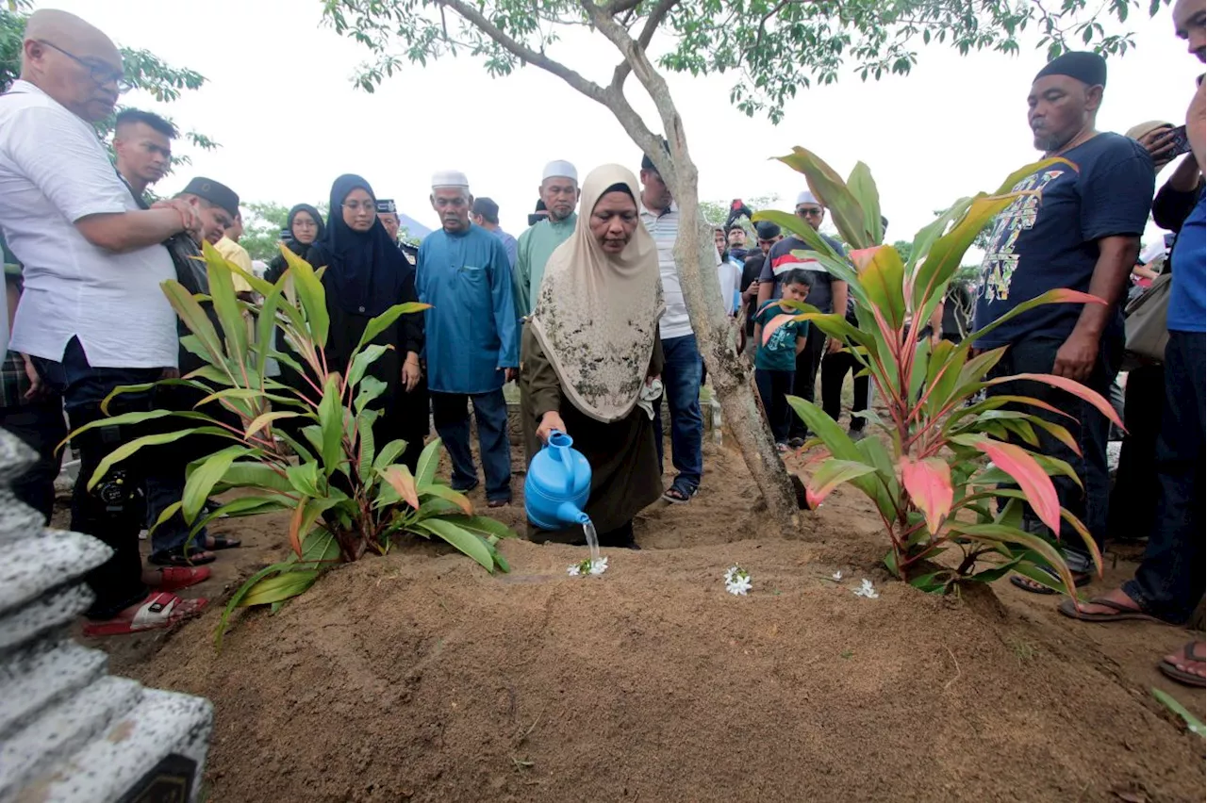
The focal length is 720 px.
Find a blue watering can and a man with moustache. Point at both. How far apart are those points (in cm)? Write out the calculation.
Blue watering can: at (558, 484), depth ≈ 188.5 cm
Man with moustache: at (1072, 255), depth ≈ 200.3 cm
Difference across the image ≈ 155.6 cm
Depth difference = 200.3 − 188.5 = 11.8 cm
Total distance = √(difference across the image² + depth difference²) = √(155.6² + 11.8²) = 156.0 cm
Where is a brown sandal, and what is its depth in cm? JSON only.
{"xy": [1107, 617], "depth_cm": 185.2}
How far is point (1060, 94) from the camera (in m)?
2.00
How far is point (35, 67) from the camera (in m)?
1.79
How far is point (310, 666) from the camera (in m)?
1.43
